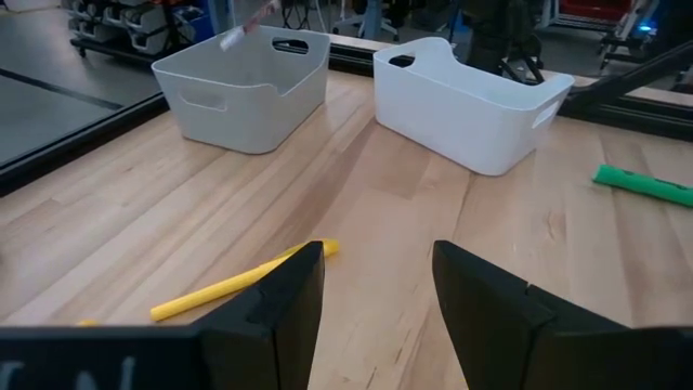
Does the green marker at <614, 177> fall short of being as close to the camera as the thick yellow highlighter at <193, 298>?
Yes
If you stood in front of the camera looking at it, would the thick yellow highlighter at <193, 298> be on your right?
Yes
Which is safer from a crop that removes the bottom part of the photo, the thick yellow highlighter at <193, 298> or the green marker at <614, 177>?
The green marker
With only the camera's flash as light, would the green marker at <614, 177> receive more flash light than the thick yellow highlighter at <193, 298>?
No
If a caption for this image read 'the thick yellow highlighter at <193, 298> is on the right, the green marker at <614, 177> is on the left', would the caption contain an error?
Yes
